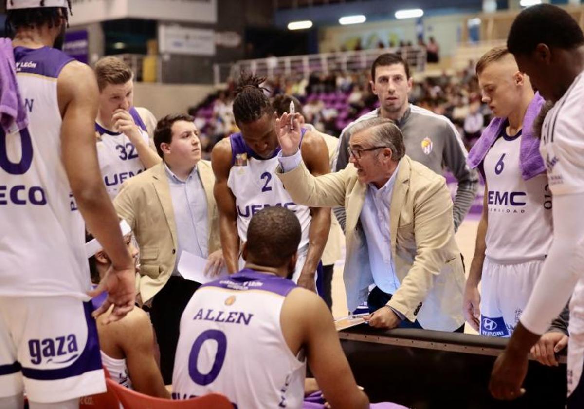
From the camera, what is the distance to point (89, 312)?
2.58m

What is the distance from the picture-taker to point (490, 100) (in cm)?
382

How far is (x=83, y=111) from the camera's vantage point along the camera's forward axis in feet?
8.30

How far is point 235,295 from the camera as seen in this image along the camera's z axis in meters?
2.67

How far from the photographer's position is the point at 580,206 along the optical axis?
2.16 metres

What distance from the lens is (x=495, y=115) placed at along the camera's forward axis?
12.7 ft

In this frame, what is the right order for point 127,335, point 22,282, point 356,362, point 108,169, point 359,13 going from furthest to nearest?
point 359,13 > point 108,169 > point 356,362 > point 127,335 > point 22,282

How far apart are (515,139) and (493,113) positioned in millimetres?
190

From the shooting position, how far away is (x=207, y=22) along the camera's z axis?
31.3 meters

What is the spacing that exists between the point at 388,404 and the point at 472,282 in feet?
3.70

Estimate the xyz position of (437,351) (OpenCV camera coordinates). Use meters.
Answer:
(0.62, 0.63, 3.41)

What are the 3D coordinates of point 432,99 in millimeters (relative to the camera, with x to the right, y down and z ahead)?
(3661, -2747, 20797)

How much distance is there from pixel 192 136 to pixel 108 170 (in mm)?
632

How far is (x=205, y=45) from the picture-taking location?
3134 centimetres

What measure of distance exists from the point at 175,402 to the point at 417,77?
24.0m

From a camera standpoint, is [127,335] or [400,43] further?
[400,43]

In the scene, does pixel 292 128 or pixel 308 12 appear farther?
pixel 308 12

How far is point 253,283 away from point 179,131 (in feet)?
7.73

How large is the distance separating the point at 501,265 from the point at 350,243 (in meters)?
0.81

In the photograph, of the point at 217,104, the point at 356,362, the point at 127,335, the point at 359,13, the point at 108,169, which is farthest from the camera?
the point at 359,13

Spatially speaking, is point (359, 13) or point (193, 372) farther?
point (359, 13)

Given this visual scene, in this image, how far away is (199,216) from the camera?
4.87 meters

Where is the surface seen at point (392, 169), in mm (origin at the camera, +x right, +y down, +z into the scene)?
(511, -178, 4078)
